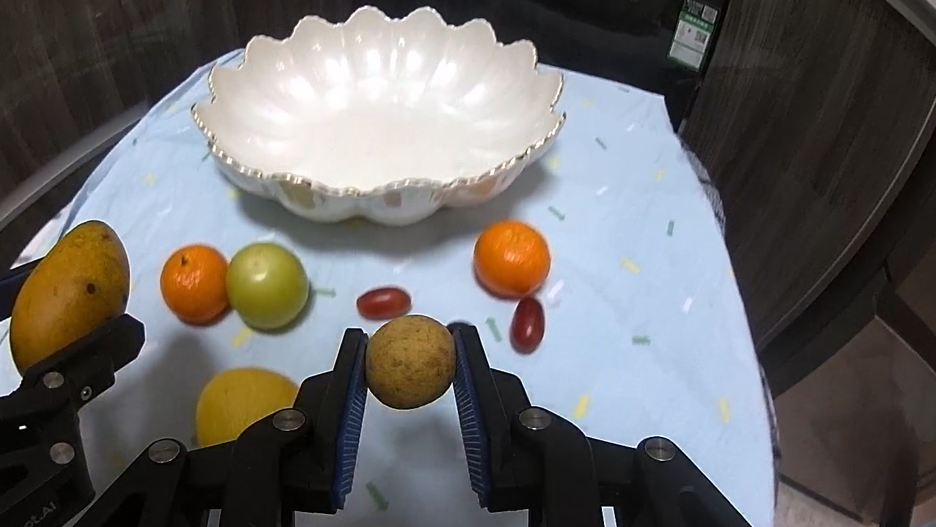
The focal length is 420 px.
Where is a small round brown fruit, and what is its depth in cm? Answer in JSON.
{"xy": [412, 360], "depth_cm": 10.3}
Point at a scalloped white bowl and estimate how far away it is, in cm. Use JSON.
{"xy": [266, 87], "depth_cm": 35.1}
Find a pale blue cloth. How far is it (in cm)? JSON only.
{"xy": [641, 305], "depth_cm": 23.2}
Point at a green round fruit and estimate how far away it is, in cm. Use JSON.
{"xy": [268, 285], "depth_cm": 20.9}
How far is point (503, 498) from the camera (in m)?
0.061
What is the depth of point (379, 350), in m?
0.105
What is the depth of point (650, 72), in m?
0.442
